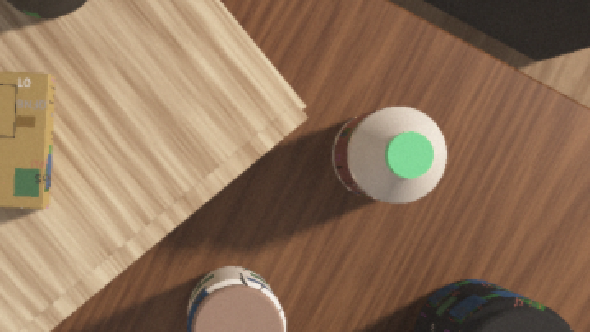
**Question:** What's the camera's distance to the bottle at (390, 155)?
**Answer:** Maybe 70.5 centimetres.

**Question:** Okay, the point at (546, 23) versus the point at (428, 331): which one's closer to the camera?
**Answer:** It looks like the point at (428, 331) is nearer.

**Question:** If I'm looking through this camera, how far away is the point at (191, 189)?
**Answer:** About 65.8 centimetres from the camera.

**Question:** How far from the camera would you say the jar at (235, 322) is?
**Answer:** Close to 72.3 centimetres.

